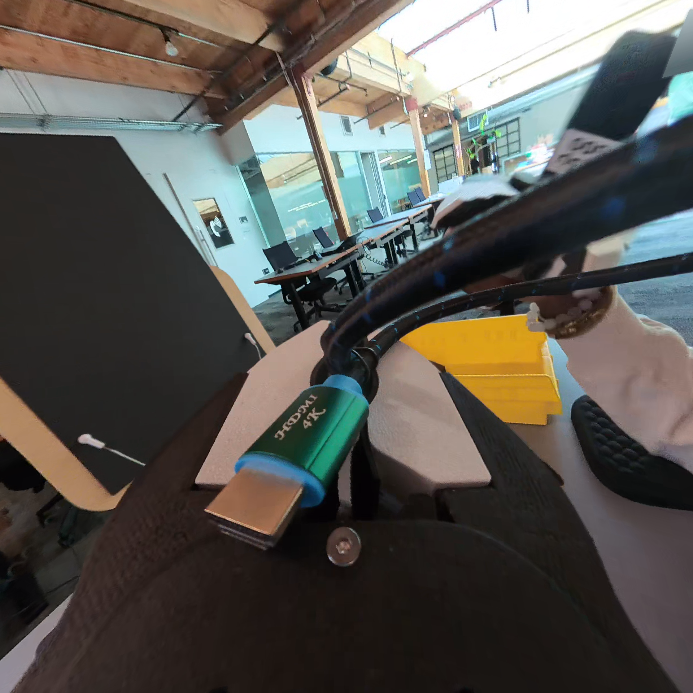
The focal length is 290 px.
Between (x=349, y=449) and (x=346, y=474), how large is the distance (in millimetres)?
316

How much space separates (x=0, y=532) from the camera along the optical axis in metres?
1.756

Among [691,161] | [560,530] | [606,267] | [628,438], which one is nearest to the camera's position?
[691,161]

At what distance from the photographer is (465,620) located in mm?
41

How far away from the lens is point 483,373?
24.04 inches

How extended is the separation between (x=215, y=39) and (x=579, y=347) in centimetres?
540.6

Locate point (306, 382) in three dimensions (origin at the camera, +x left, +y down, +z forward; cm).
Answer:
(1.2, 1.1, 9.1)

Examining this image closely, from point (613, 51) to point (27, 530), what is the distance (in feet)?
9.300

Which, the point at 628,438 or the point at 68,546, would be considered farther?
the point at 68,546

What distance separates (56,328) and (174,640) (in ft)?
1.444

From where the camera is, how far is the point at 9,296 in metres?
0.321

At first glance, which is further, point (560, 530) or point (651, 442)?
point (651, 442)

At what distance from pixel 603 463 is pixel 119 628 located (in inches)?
18.54

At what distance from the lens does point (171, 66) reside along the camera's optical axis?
3.830m

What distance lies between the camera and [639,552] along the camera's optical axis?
0.285 meters

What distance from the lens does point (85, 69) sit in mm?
3122

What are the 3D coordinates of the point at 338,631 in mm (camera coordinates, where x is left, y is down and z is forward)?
(1, 40, 41)

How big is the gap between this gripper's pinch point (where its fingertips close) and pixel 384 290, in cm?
8.8

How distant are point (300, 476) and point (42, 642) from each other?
0.622 meters

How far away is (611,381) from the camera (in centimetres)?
28.9

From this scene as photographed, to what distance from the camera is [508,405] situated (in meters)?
0.452

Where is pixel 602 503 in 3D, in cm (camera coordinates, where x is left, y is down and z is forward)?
(-29.2, 17.9, 33.1)

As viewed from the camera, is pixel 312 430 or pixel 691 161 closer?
pixel 691 161

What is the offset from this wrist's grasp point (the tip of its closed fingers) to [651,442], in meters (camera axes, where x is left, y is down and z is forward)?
(-0.313, 0.108, 0.154)

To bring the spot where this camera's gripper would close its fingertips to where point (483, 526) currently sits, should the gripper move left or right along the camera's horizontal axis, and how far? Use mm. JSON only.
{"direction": "right", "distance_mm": 27}

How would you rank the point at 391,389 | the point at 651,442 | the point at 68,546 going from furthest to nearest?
the point at 68,546 → the point at 651,442 → the point at 391,389

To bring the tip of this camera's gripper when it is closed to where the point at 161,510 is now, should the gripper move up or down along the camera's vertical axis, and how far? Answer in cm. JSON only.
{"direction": "down", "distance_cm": 4.3}
